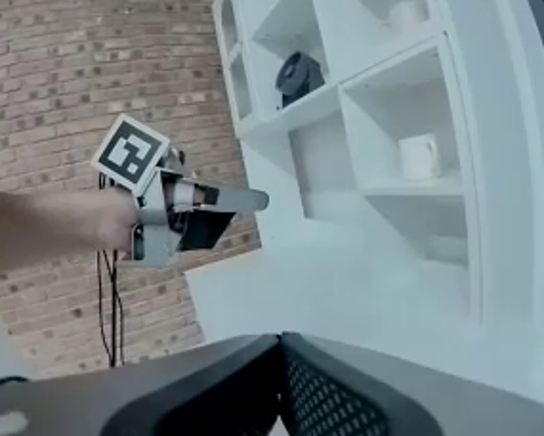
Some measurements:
Please report the distance between the lens and the surface at column 522, row 161. I need it in cm. Roughly is fine. Just the number.
46
How much is the distance from the surface at column 283, row 27 to the surface at column 518, row 161 in cm? Roughly is fine. Just the number.
83
What's the camera depth reading for the surface at column 441, row 171 in cm? Roughly is fine. Just the number.
55
Of the surface at column 283, row 27 and the surface at column 497, row 249, which sits deeper in the scene?
surface at column 283, row 27
Depth reading at the surface at column 176, row 119 in cm? Roughly is fine. Just the number.
125
Of the surface at column 518, row 161 and the surface at column 35, row 115, which lies nearer to the camera?
surface at column 518, row 161
Work out how far the surface at column 176, row 119 is from the surface at column 441, row 171. I need it in cm. Roughly is fine. Just the number.
112
